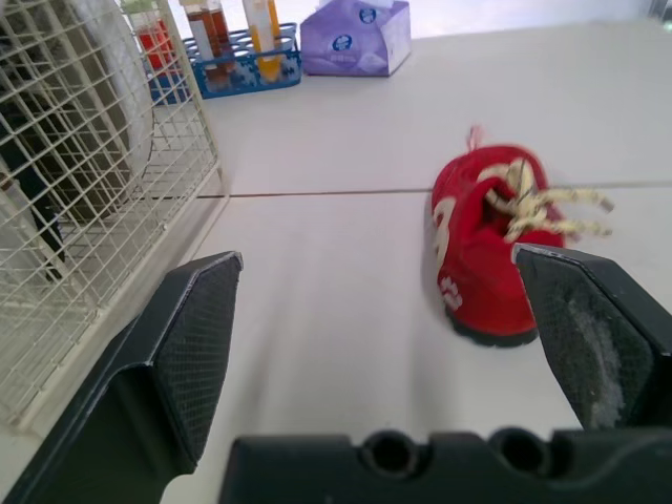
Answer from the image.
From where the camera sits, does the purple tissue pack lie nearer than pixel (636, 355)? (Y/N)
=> N
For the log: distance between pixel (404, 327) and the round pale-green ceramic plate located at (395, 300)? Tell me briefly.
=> The camera can't see the round pale-green ceramic plate from here.
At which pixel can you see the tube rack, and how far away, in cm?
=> (243, 76), 50.9 centimetres
